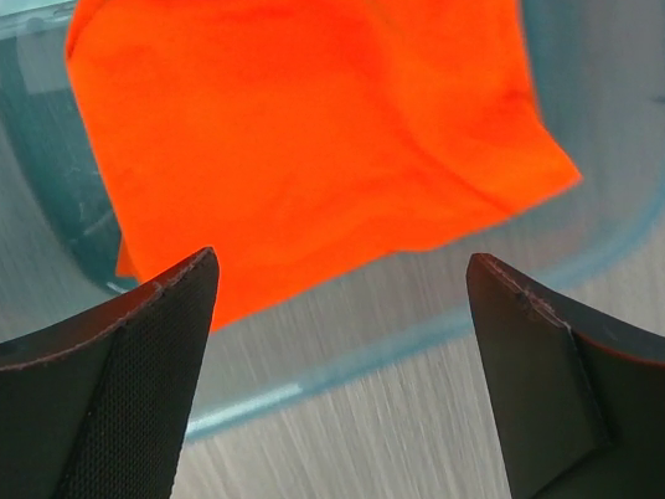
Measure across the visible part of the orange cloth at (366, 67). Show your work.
Real size ≈ 24.1 cm
Edge pixels: (93, 148), (519, 23)
Size in the image = √((519 - 93)² + (148 - 23)²) = 444 px
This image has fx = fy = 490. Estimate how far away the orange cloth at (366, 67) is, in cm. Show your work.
Depth = focal length · real size / size in the image = 490 · 24.1 / 444 = 26.6 cm
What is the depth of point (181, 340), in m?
0.117
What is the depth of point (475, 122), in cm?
27.4
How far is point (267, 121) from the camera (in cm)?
24.2
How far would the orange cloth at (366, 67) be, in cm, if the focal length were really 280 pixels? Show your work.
Depth = focal length · real size / size in the image = 280 · 24.1 / 444 = 15.2 cm
